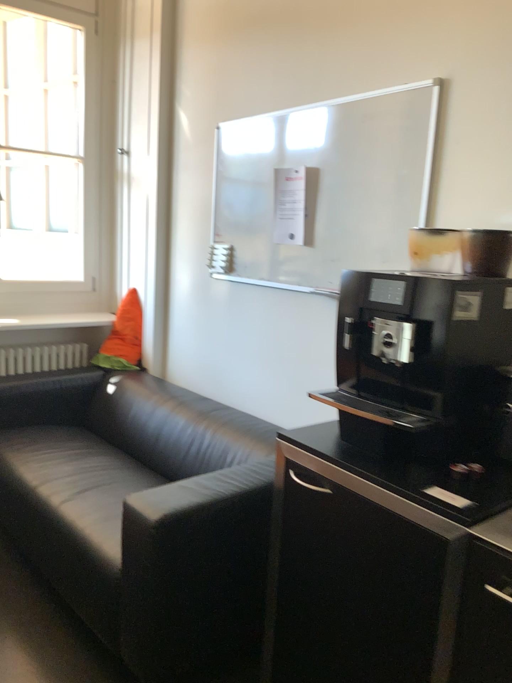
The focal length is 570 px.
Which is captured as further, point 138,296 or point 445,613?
point 138,296

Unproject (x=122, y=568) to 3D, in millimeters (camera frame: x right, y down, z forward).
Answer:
(-397, 676, 1680)

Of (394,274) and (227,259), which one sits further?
(227,259)

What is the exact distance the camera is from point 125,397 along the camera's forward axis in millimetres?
2867

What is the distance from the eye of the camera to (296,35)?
222 cm

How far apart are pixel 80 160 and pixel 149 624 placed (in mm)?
2722

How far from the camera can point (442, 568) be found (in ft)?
3.79

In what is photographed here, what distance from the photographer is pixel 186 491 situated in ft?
5.71

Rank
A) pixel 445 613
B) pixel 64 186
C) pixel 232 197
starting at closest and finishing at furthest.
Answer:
pixel 445 613, pixel 232 197, pixel 64 186

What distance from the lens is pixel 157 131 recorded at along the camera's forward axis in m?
3.01

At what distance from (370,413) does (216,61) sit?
200 centimetres

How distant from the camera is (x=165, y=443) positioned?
8.30 ft

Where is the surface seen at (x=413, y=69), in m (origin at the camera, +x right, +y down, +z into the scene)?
(0.50, -0.86, 1.81)

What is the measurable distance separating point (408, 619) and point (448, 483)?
12.0 inches

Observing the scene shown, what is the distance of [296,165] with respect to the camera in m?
2.24

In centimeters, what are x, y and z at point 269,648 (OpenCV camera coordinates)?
(4, 90, 165)

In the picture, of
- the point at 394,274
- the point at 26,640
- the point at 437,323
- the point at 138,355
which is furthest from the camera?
the point at 138,355

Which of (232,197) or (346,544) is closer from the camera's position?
(346,544)

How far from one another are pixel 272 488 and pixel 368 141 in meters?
1.20

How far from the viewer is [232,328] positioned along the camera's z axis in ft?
8.71

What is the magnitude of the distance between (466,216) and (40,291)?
8.33 ft

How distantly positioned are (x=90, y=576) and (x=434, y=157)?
1731 millimetres

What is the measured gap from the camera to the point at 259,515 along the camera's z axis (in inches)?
70.6
